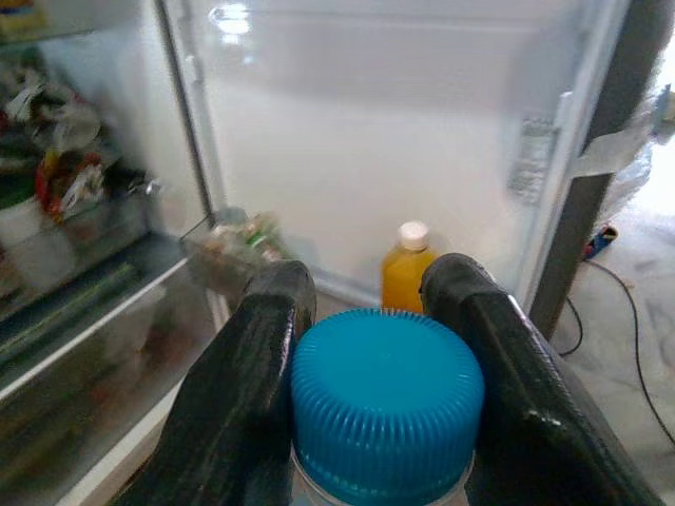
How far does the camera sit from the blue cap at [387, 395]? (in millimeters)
60 millimeters
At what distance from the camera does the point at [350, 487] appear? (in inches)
2.4 inches
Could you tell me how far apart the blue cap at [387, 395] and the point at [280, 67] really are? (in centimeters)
50.1 centimeters
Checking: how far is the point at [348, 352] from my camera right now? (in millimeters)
67 millimeters
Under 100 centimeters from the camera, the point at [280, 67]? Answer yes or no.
yes
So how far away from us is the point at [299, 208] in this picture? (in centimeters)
59.6 centimeters
